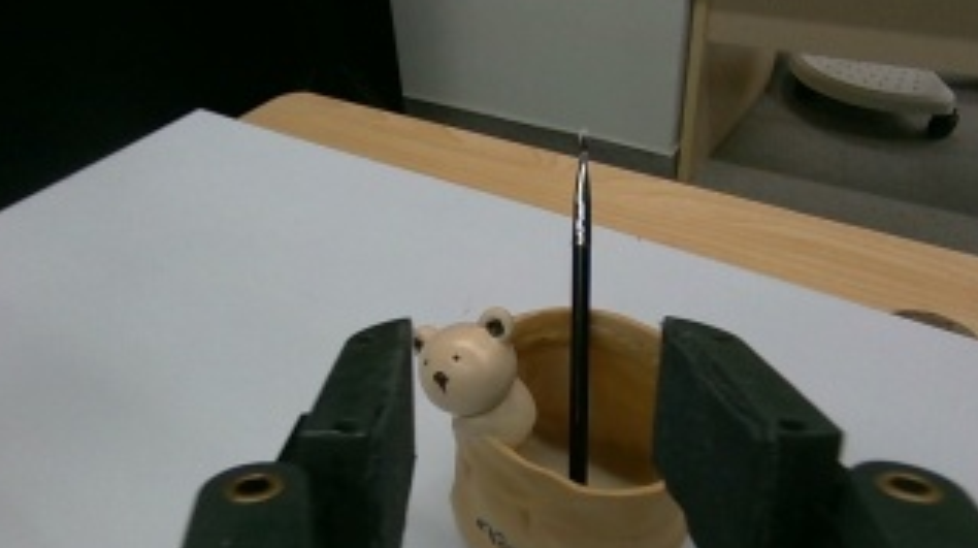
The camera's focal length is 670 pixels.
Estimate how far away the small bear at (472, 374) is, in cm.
18.6
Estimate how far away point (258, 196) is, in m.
0.45
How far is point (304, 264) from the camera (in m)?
0.39
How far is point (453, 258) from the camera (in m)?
0.38
